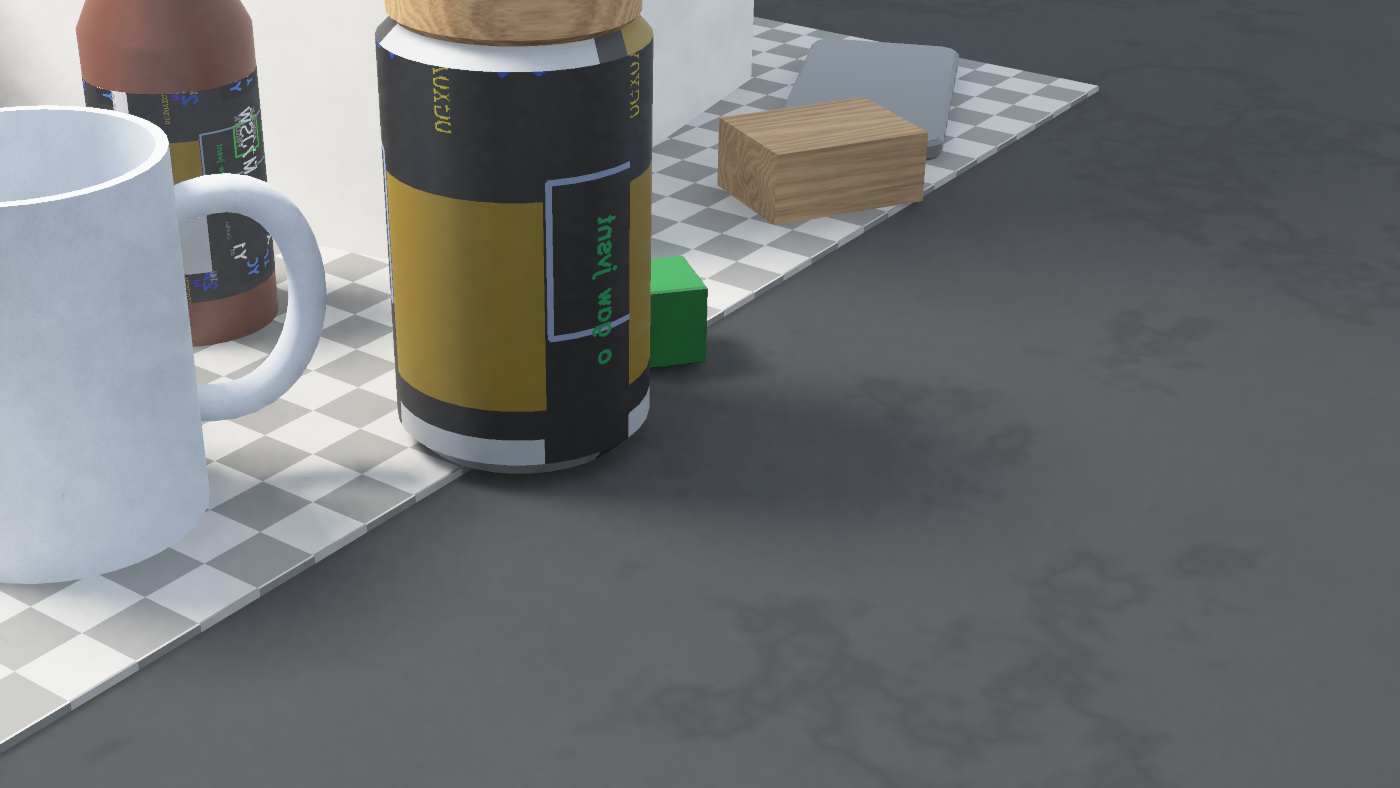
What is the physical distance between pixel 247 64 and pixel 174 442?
144 millimetres

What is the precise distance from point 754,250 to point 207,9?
0.211m

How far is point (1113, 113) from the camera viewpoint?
0.802 m

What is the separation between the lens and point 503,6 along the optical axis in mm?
433

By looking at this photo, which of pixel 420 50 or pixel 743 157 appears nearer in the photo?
pixel 420 50

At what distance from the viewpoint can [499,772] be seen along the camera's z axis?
385mm

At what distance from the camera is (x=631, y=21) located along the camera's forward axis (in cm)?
45.9

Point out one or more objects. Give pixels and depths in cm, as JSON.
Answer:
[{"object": "mug", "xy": [116, 340], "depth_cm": 42.5}]

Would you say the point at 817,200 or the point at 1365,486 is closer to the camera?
the point at 1365,486

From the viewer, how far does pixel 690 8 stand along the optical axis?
747 millimetres

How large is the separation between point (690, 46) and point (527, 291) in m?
0.317

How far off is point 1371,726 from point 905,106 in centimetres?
41.9

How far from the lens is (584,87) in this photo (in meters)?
0.445

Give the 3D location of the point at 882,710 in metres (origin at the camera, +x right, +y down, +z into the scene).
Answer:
(0.042, 0.072, 0.408)

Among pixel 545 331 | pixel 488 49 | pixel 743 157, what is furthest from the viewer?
pixel 743 157

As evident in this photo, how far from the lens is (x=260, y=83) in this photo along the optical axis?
0.619 meters

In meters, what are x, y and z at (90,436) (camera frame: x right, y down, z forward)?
(-0.146, 0.010, 0.430)

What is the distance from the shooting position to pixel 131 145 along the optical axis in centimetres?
45.5
